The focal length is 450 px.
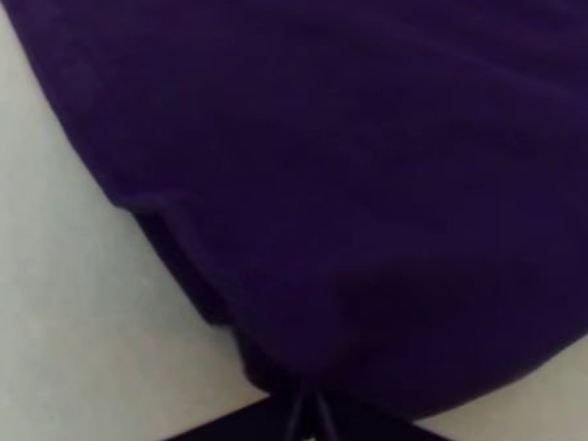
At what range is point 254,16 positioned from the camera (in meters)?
0.170

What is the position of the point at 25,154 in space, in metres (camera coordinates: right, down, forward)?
(-0.101, -0.028, 0.148)

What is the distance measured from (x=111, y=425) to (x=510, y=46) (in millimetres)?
219

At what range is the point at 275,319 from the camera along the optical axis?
0.137 meters

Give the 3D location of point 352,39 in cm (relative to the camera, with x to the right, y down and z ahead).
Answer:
(2.3, -7.3, 17.1)

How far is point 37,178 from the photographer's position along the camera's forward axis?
0.480 feet

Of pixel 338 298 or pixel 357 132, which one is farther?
pixel 357 132

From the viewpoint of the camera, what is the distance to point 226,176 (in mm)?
154

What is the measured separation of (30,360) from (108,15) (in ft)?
0.457

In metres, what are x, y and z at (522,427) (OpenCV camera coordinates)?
(0.083, 0.073, 0.136)

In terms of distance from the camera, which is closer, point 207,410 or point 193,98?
point 207,410

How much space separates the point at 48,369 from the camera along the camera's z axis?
130mm

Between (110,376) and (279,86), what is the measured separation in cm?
11.8

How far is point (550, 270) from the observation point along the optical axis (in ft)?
0.488

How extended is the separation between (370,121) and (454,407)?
106mm

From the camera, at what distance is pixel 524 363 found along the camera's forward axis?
14.1 cm

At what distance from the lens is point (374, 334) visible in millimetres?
138

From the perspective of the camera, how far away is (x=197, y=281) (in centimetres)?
14.1

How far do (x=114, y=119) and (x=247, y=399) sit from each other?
11.0 cm

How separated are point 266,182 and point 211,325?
5.2 cm
